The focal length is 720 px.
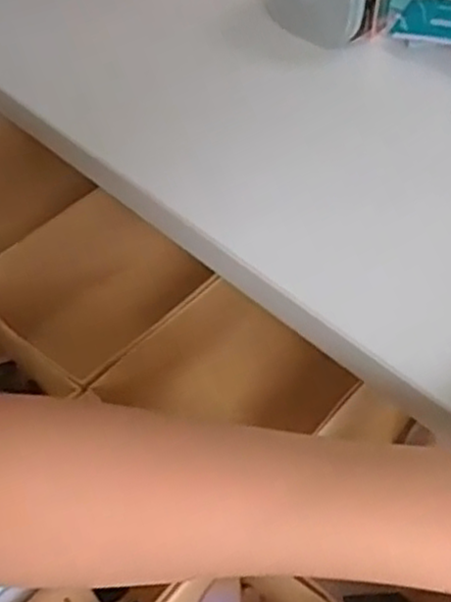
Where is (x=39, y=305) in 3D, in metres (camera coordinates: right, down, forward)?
(-0.134, 0.001, 0.542)

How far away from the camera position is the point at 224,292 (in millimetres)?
469

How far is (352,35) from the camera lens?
1.507 feet

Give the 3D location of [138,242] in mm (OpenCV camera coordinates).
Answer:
(-68, -48, 580)

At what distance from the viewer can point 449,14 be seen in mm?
475

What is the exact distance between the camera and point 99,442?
0.870 feet

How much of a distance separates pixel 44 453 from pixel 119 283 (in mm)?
329

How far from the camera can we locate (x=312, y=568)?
0.26m

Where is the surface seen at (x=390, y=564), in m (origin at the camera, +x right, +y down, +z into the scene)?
(0.056, 0.088, 0.248)

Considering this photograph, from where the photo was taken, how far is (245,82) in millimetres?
491

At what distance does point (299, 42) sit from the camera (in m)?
0.47

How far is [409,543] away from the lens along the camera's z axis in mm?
245

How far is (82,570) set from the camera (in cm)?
28.0
